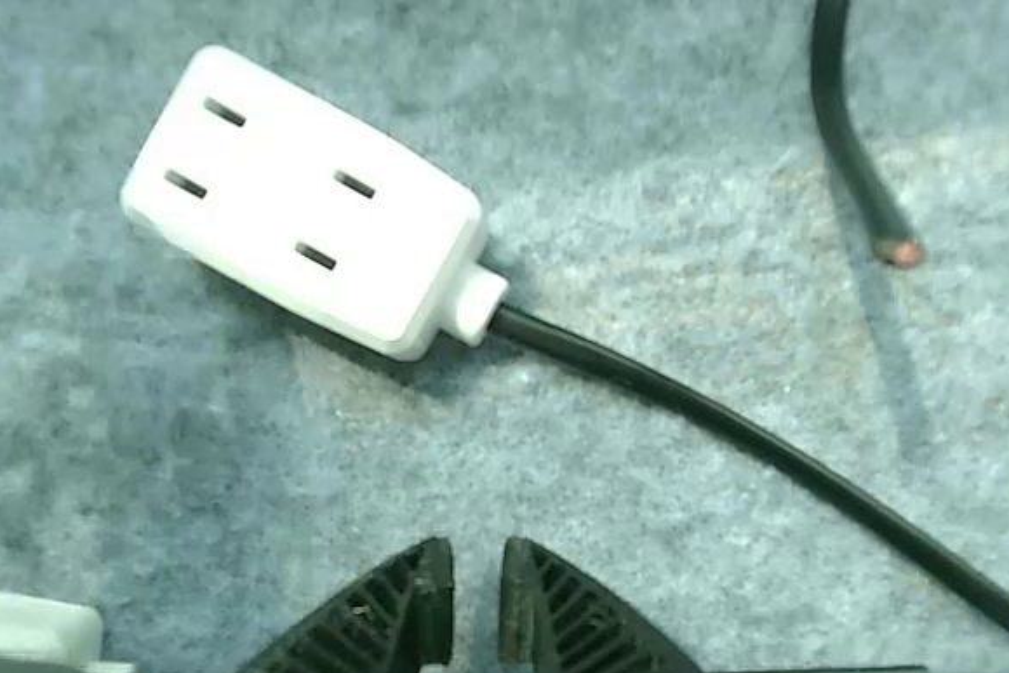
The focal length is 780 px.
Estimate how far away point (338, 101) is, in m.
0.136
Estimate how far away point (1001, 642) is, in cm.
12.4
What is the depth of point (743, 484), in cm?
12.8
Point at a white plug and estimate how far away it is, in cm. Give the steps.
Location: (279, 190)
Endpoints: (157, 124), (495, 308)
Span in pixels = √((495 − 157)² + (308 − 124)²) = 385 px
Physical span ≈ 5.7 cm
Depth = focal length × physical span ÷ span in pixels = 780 × 5.7 ÷ 385 = 11.5 cm
